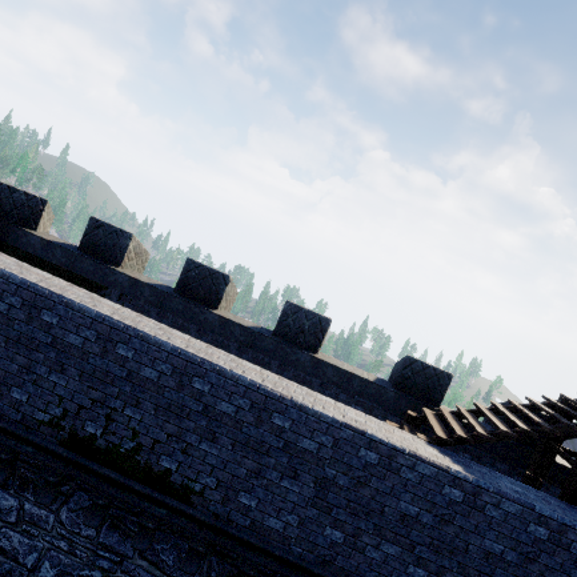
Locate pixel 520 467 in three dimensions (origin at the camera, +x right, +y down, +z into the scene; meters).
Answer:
(5.99, 4.62, 10.43)

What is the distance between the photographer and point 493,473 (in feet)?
24.6

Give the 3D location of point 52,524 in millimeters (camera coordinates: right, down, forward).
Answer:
(-4453, 4521, 8546)

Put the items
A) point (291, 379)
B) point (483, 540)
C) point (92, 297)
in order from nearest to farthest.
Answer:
point (483, 540)
point (92, 297)
point (291, 379)

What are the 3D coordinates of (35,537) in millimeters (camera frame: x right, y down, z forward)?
(-4801, 4794, 8607)

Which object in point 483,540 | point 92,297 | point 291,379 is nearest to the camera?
point 483,540

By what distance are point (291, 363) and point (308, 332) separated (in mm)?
944

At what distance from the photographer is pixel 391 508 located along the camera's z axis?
705 centimetres

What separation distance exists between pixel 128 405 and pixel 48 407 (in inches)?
57.9

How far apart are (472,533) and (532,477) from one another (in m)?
3.10

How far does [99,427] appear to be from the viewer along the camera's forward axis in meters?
7.83

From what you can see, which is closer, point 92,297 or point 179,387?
point 179,387

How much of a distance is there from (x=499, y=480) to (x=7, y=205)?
13.8 meters

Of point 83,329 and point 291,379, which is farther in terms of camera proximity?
point 291,379

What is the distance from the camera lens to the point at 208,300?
39.3ft

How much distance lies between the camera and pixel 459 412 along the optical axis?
30.1 ft

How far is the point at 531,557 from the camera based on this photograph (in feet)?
22.0

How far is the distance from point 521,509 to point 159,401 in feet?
21.0

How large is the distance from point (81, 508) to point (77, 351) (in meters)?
3.13

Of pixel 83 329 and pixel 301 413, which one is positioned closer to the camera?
pixel 301 413

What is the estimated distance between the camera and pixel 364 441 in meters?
7.11

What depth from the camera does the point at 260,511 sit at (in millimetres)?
7392

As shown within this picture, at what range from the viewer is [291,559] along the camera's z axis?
7276 mm
